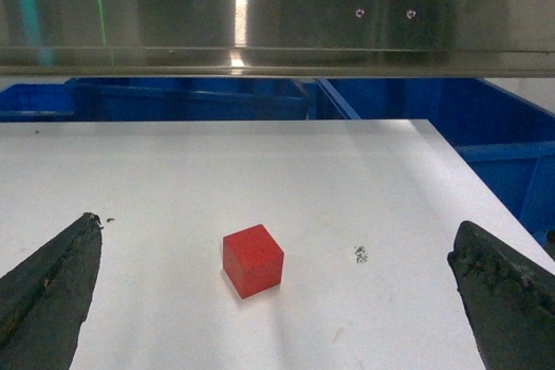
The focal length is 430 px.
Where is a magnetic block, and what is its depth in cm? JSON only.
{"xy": [254, 259], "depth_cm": 31.3}
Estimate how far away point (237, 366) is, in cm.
27.6
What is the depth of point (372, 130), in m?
0.550
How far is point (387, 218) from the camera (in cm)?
40.3
